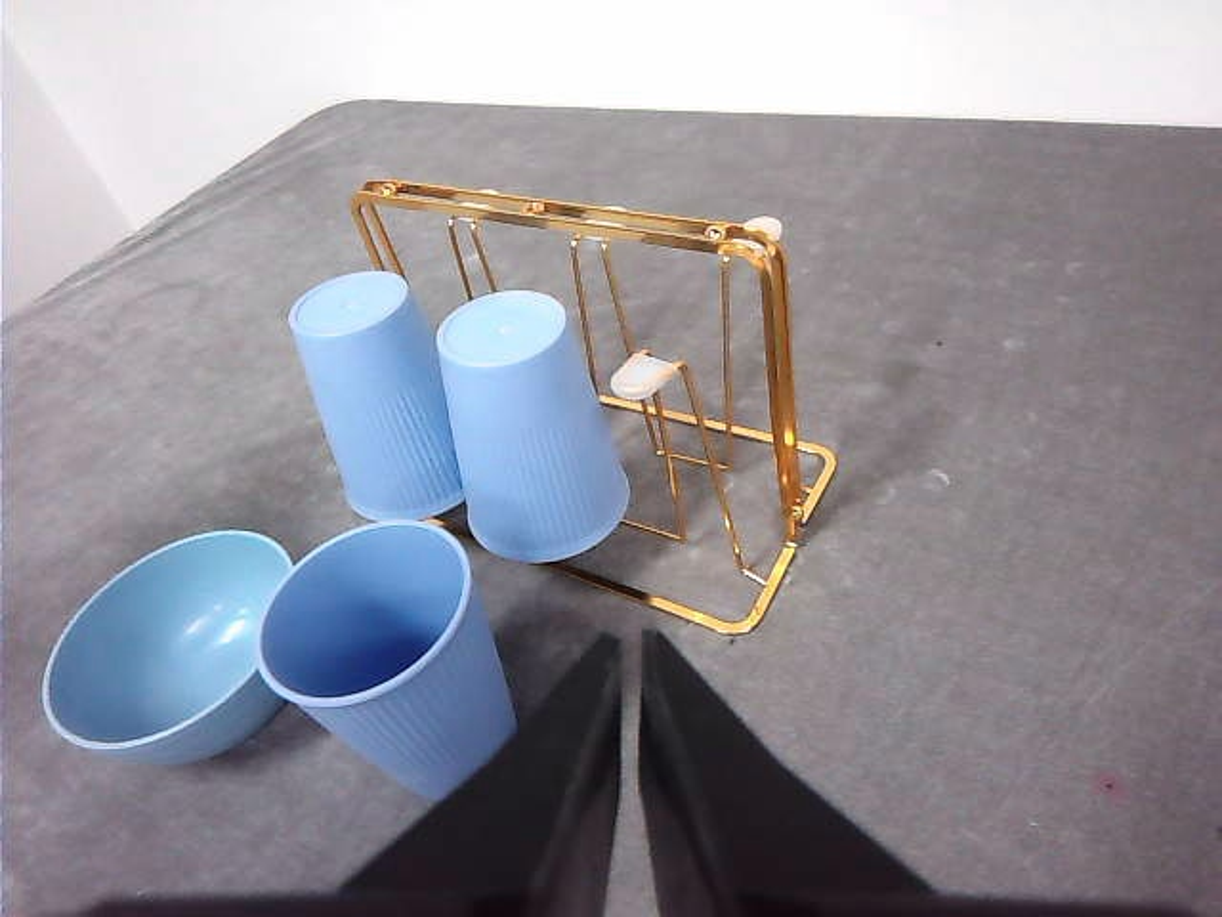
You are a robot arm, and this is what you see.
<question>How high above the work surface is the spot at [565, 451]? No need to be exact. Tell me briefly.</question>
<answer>It's 9 centimetres up.</answer>
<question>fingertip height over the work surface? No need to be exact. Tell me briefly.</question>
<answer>The tips are 24 centimetres up.</answer>
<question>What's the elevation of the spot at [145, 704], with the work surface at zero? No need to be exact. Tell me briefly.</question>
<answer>It's 2 centimetres up.</answer>
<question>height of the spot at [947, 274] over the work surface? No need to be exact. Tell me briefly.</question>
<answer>It's 0 centimetres up.</answer>
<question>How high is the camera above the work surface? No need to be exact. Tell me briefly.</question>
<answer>The camera is at 35 centimetres.</answer>
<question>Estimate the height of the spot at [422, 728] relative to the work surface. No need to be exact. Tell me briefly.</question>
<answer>Its height is 8 centimetres.</answer>
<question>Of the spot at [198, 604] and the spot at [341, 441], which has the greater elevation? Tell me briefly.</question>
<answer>The spot at [341, 441] is higher.</answer>
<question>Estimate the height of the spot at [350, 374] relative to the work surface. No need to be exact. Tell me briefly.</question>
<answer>It's 13 centimetres up.</answer>
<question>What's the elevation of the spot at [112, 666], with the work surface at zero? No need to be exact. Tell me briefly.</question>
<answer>It's 4 centimetres up.</answer>
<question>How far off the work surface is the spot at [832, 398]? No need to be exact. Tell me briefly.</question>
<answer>Its height is 0 centimetres.</answer>
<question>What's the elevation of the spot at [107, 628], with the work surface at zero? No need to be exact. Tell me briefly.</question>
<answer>It's 5 centimetres up.</answer>
